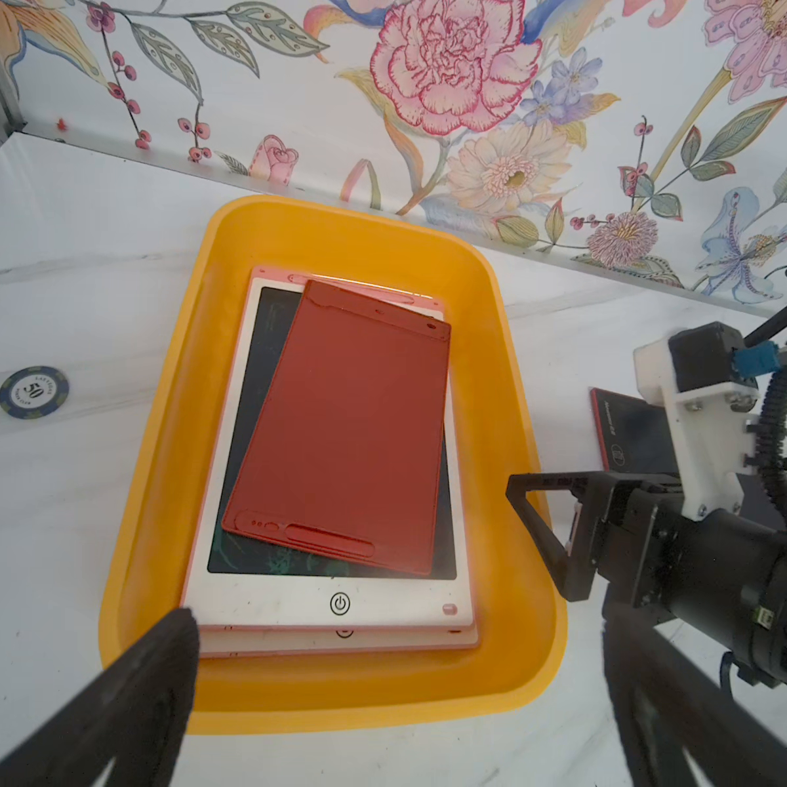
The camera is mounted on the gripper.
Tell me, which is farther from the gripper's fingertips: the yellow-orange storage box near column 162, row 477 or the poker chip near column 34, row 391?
The poker chip
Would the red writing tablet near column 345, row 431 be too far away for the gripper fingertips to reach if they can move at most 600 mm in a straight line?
No
